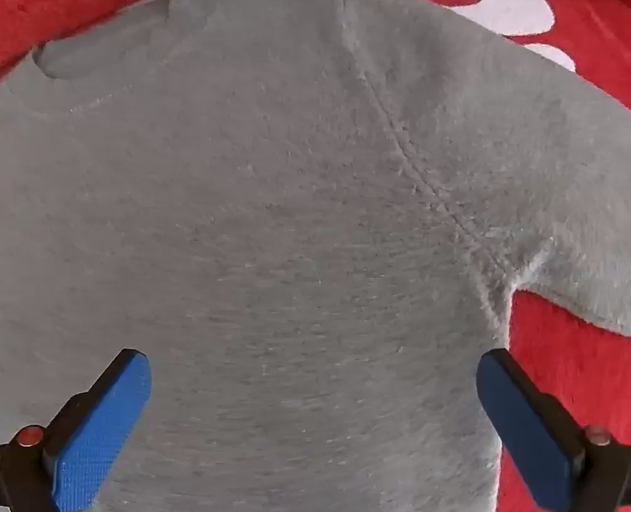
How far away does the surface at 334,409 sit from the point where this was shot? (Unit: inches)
Depth: 5.5 inches.
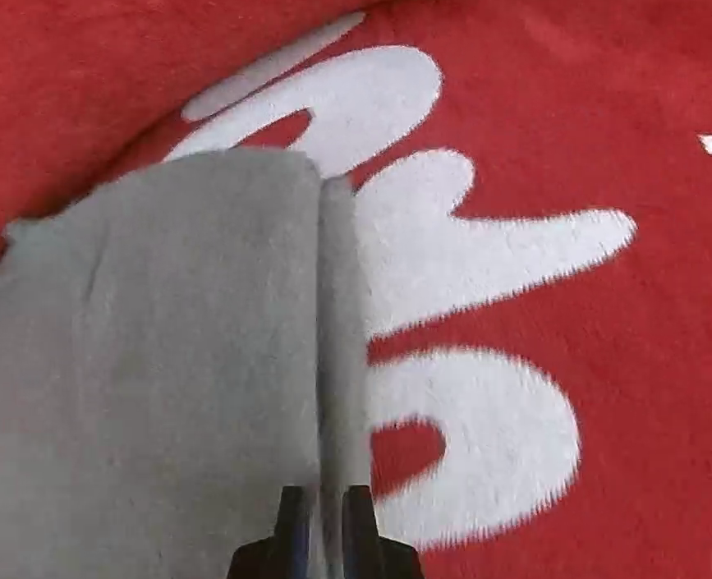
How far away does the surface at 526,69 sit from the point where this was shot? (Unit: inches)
Depth: 6.9 inches.
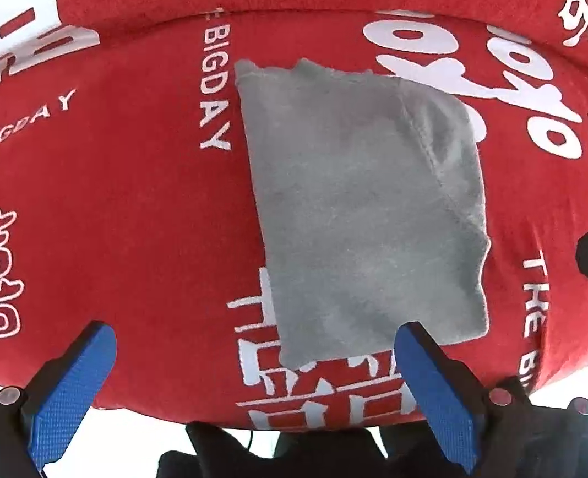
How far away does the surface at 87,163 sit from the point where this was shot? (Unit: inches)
Depth: 14.0 inches.
